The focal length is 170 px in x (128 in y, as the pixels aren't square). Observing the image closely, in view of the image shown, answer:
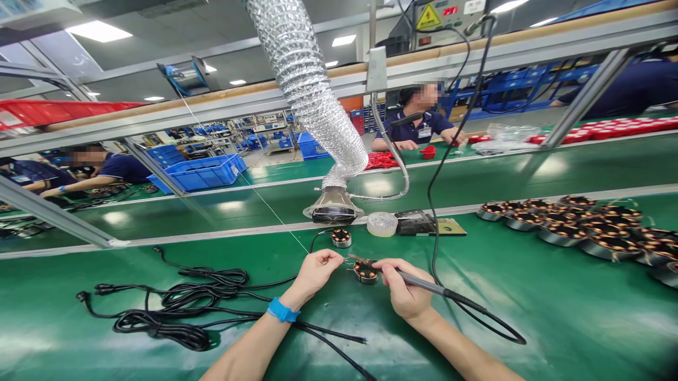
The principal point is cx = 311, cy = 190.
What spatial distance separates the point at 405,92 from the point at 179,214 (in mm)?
1883

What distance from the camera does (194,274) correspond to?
448 mm

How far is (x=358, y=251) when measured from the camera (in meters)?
0.456

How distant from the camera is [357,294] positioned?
1.157 ft

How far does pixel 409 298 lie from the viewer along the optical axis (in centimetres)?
22.8

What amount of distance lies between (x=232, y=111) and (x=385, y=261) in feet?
1.560

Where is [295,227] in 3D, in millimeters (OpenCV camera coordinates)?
(-58, 180, 604)

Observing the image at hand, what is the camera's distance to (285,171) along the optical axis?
116.9 centimetres

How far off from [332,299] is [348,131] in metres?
0.462

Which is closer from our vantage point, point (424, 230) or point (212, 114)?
point (212, 114)

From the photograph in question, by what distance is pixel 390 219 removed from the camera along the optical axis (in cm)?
50.7

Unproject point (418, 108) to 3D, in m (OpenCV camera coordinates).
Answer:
(0.734, -0.746, 1.134)

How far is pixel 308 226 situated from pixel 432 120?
4.462ft

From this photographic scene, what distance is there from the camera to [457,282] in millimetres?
339

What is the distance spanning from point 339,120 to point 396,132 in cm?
116.4

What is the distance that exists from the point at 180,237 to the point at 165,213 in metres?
0.728

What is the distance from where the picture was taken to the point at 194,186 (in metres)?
1.075

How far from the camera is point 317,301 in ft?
1.169

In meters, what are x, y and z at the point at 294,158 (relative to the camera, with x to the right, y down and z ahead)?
(-0.354, -0.929, 3.619)

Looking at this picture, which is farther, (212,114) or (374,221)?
(374,221)

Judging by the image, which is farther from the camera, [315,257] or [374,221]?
[374,221]
